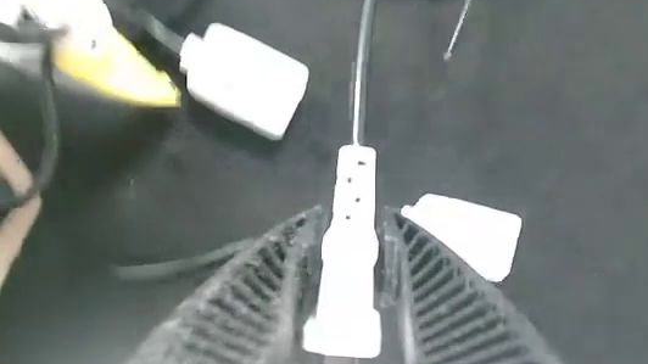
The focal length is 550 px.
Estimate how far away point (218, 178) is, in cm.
26.2
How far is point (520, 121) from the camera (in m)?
0.29
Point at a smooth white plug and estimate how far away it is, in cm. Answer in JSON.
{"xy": [239, 77], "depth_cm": 25.2}
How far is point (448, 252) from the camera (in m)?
0.11
